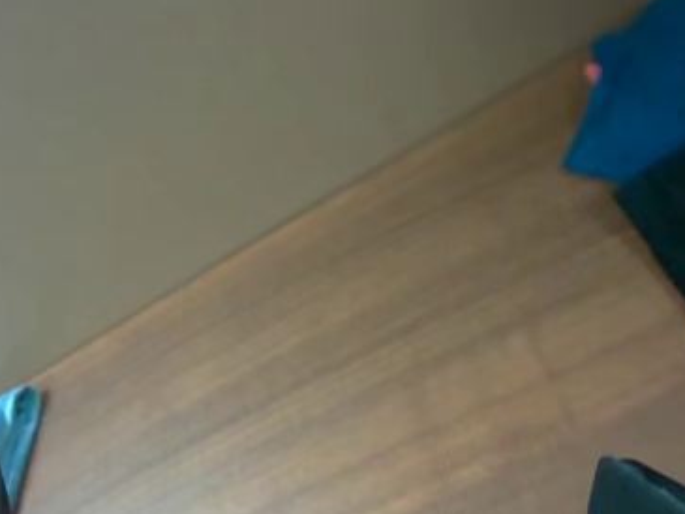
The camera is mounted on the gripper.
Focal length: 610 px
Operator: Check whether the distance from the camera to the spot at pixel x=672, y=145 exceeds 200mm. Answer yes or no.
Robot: Yes
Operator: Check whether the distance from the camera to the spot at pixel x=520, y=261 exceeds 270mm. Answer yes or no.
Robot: Yes
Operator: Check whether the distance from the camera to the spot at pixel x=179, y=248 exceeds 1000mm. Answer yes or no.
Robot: No
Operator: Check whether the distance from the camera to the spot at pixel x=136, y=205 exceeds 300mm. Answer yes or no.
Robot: Yes
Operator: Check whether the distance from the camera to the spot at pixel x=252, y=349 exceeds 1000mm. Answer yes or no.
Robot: No
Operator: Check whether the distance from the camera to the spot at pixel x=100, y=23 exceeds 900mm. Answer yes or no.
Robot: No
